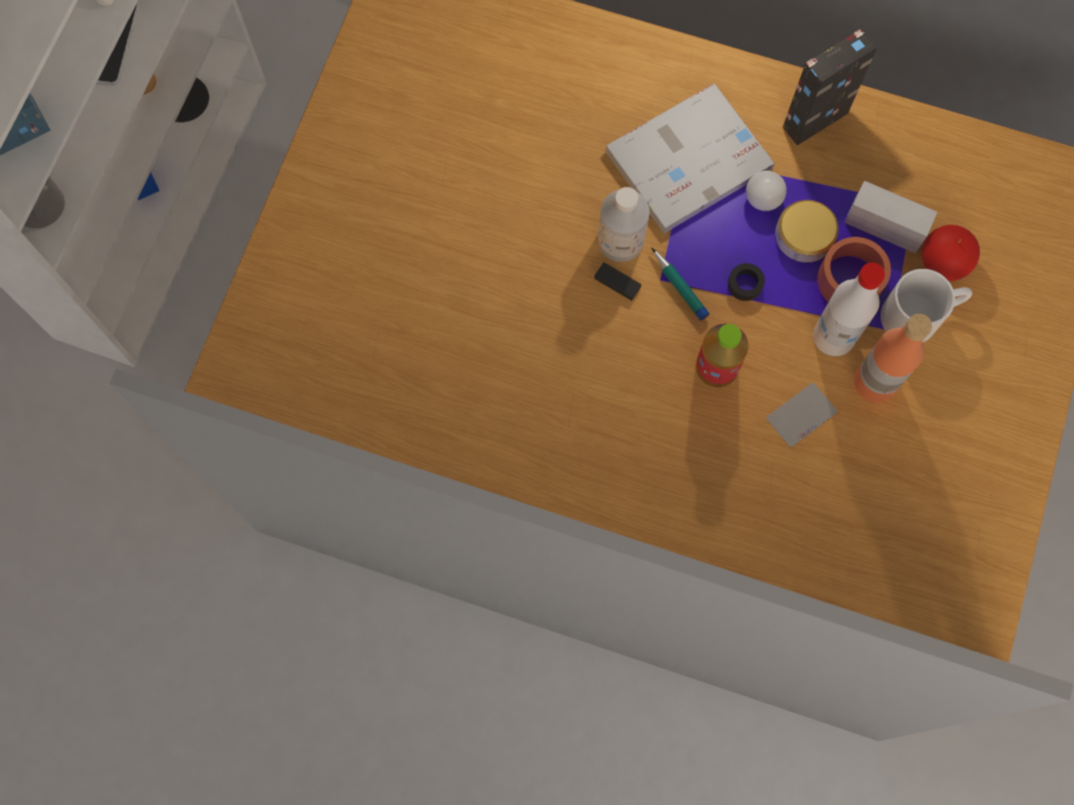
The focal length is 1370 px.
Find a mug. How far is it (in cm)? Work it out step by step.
Position in the image: (922, 299)
Edge pixels: (899, 281), (942, 323)
Apparent size = √((942 − 899)² + (323 − 281)²) = 60 px
Real size ≈ 8.7 cm
Depth = focal length × real size ÷ apparent size = 1370 × 8.7 ÷ 60 = 198.6 cm
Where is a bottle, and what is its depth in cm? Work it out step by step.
Position in the image: (849, 311)
Edge pixels: (832, 296), (870, 321)
Apparent size = √((870 − 832)² + (321 − 296)²) = 45 px
Real size ≈ 5.8 cm
Depth = focal length × real size ÷ apparent size = 1370 × 5.8 ÷ 45 = 176.6 cm
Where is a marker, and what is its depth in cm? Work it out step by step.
Position in the image: (682, 287)
Edge pixels: (652, 248), (705, 317)
Apparent size = √((705 − 652)² + (317 − 248)²) = 87 px
Real size ≈ 12.8 cm
Depth = focal length × real size ÷ apparent size = 1370 × 12.8 ÷ 87 = 201.6 cm
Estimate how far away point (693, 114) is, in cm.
200.0
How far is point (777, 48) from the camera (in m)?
2.394
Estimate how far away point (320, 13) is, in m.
2.864
